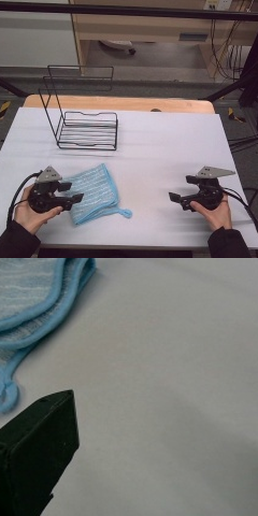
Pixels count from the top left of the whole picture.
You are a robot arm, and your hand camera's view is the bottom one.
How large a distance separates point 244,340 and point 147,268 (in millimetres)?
142

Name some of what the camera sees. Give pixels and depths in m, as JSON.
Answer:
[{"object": "cloth", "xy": [5, 292], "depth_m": 0.276}]

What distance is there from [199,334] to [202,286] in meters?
0.06

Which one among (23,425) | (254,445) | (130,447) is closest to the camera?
(23,425)

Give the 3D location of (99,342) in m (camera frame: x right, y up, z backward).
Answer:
(-0.022, 0.036, -0.219)

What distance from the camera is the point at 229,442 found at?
5.31 inches

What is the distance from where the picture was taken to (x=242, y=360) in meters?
0.16

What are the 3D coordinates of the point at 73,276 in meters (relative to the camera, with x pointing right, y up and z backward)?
(-0.050, 0.102, -0.251)

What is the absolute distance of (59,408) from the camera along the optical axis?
0.276ft

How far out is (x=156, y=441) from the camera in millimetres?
151

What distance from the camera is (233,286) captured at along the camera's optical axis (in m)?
0.21

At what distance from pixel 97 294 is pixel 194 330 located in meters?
0.12

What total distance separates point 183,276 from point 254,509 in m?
0.20

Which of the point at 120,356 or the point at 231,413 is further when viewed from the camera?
the point at 120,356

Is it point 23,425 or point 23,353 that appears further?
point 23,353

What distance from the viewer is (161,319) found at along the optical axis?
21.1 centimetres

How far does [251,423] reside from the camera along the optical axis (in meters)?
0.14

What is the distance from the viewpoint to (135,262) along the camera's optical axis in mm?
278
